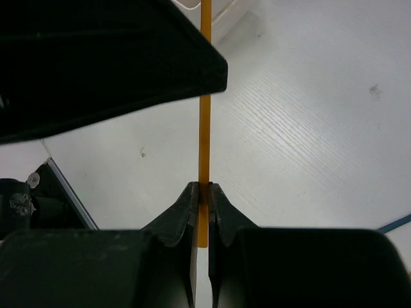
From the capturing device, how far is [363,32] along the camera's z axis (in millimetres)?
365

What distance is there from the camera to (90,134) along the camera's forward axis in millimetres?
465

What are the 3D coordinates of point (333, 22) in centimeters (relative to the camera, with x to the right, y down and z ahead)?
(19.8, -19.9, 38.2)

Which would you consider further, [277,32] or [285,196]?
[277,32]

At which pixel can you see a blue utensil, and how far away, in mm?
[395, 223], 300 mm

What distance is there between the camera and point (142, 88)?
85mm

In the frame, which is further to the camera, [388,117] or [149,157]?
[149,157]

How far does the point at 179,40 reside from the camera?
0.085 m

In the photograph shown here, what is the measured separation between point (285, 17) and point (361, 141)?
0.230m

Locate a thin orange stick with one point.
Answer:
(205, 122)

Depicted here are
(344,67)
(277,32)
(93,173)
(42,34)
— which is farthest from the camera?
(93,173)

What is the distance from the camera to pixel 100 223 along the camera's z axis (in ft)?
1.365

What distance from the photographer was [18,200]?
0.332 meters

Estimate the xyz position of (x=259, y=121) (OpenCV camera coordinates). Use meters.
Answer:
(0.084, -0.048, 0.379)

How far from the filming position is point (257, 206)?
352mm

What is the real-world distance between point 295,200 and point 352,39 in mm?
252

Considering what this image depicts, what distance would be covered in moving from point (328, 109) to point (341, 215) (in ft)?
0.479

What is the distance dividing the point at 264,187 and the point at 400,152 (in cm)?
17.5

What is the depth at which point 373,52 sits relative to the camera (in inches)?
13.96
